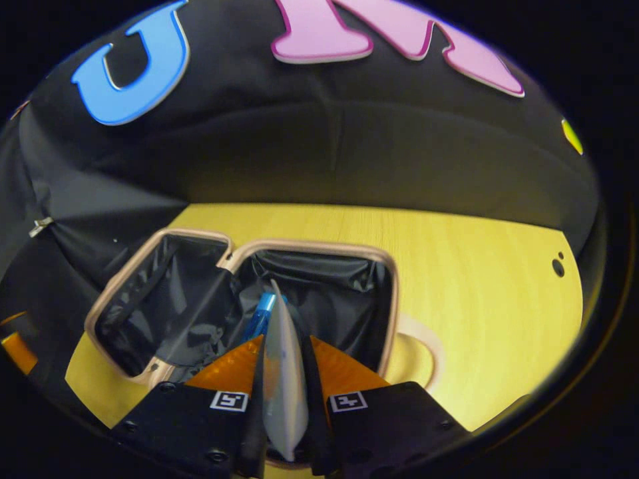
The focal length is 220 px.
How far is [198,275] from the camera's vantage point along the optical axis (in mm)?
272

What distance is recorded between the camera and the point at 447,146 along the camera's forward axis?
25.1 cm

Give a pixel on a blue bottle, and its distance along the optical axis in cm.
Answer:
(263,313), 25.5 cm

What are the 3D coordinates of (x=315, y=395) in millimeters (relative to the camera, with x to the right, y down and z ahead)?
(2, 71, 65)

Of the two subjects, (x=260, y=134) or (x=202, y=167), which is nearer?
(x=260, y=134)

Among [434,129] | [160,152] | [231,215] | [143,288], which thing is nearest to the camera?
[434,129]

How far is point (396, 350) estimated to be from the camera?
0.221m

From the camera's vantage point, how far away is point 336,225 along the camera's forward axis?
0.414 meters

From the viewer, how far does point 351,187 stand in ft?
1.235

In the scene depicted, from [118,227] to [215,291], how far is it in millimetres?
505

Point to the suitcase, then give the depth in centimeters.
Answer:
[317,246], 28.0 centimeters

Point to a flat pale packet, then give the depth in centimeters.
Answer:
(283, 380), 7.6 centimeters

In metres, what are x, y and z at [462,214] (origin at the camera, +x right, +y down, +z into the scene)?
(0.307, -0.061, 0.375)

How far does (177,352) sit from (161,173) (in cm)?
42.9

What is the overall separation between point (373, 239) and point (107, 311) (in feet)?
1.648

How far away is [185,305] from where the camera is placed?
0.233 metres

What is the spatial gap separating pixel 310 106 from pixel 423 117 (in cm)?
15.5

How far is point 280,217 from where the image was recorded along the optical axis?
44.7cm

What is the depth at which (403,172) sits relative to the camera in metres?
0.319

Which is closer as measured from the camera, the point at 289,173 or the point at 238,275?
the point at 238,275
